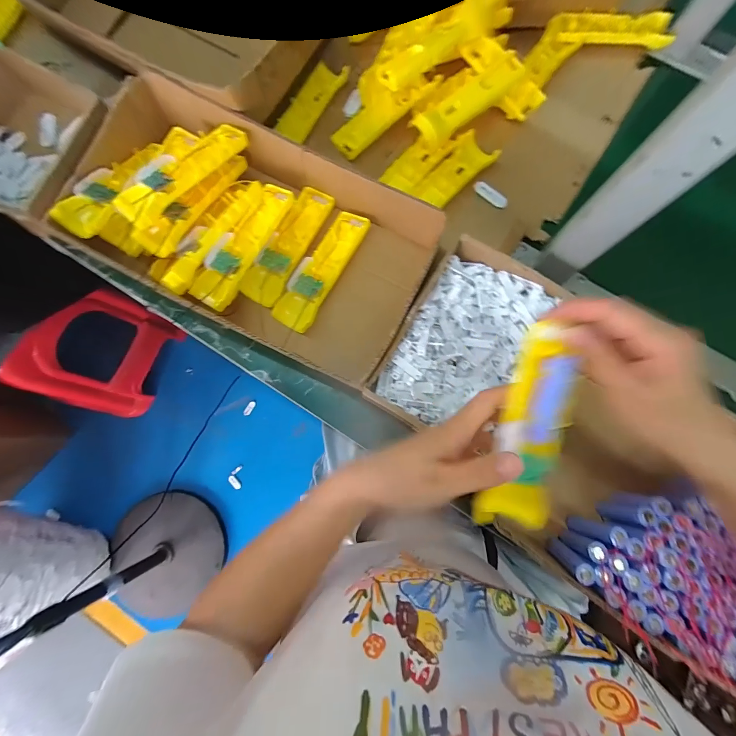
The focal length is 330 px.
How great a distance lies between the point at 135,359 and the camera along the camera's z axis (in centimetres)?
105.1

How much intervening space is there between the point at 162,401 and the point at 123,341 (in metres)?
0.320

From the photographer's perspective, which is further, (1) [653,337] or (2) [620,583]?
(2) [620,583]

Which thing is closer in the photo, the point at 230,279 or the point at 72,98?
the point at 230,279

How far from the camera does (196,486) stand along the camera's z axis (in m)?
1.037

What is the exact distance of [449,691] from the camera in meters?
0.179

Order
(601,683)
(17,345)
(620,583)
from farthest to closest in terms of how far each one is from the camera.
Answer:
(17,345)
(620,583)
(601,683)

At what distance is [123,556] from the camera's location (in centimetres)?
103.8

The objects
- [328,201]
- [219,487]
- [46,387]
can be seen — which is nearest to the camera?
[328,201]

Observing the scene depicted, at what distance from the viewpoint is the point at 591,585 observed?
0.310 m

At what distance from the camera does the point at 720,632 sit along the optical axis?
0.989 ft

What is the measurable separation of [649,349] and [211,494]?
3.821 feet

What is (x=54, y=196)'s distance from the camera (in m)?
0.386

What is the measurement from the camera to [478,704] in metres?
0.177

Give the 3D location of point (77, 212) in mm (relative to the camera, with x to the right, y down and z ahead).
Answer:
(-335, -179, 381)

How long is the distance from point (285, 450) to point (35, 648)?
873 millimetres

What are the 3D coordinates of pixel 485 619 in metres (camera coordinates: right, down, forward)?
(0.080, 0.170, 0.223)

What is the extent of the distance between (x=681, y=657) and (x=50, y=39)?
1.064m

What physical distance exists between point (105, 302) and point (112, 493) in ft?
2.313

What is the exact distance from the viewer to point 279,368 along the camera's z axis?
0.421 m

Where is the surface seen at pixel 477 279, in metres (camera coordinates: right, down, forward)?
(0.127, -0.102, 0.381)

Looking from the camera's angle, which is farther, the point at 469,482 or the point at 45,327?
the point at 45,327

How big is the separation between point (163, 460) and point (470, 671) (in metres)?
1.323
